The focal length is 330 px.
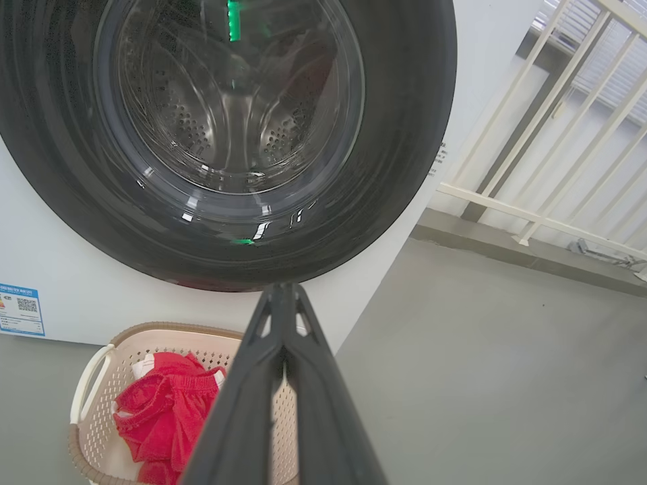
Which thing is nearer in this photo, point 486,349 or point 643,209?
point 486,349

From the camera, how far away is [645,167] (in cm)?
165.7

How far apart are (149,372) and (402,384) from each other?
1.837 ft

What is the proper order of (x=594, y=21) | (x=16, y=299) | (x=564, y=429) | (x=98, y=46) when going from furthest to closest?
(x=594, y=21), (x=564, y=429), (x=16, y=299), (x=98, y=46)

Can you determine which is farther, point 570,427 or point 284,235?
point 570,427

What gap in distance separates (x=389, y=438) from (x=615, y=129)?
68.43 inches

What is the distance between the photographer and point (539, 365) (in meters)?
1.090

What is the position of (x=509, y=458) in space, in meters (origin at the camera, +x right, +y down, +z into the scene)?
(0.413, 0.478, 0.715)

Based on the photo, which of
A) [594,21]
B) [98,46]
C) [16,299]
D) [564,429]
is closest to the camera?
[98,46]

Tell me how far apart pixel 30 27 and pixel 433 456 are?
0.877 meters

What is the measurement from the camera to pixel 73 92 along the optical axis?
331 mm

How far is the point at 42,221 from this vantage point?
1.274ft

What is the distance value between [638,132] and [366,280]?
6.017 feet

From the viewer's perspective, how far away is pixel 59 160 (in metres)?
0.349

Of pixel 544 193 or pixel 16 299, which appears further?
pixel 544 193

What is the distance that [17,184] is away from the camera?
357 millimetres

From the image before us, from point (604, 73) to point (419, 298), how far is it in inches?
50.01

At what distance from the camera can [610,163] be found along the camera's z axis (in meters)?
1.648

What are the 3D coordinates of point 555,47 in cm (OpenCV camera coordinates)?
(92.4, -77.8, 136.2)

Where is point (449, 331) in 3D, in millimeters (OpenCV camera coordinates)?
(392, 279, 1034)

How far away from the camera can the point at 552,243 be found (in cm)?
186.4

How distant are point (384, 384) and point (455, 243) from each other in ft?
3.419

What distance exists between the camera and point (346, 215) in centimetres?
47.0
